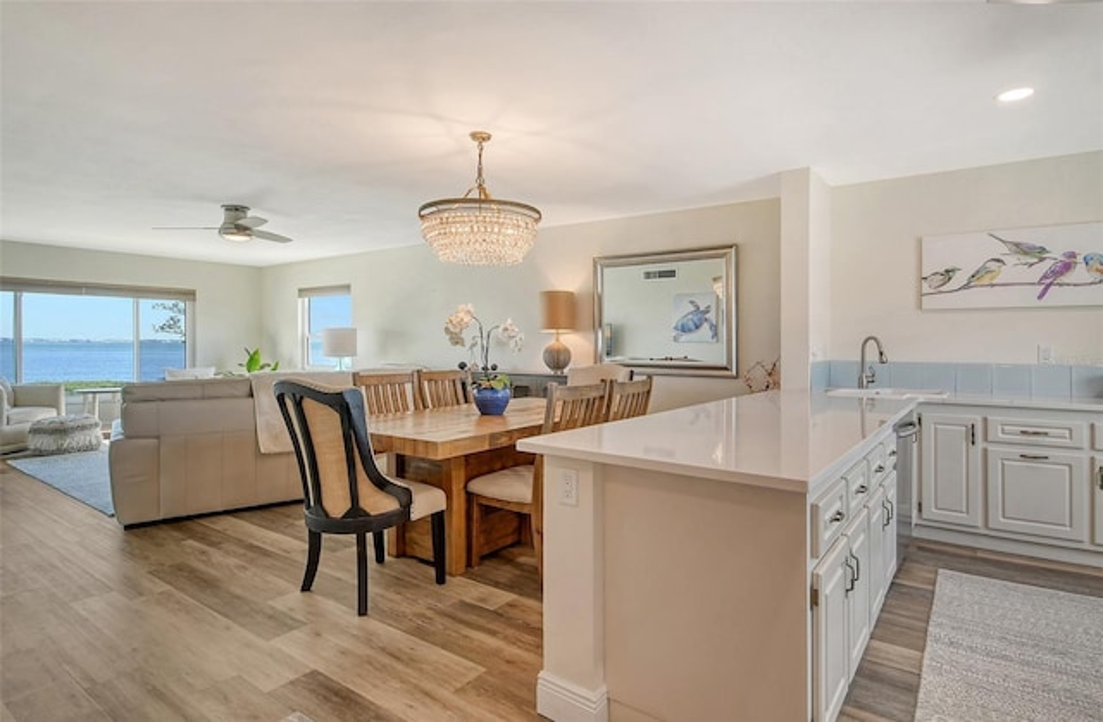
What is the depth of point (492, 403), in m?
3.420
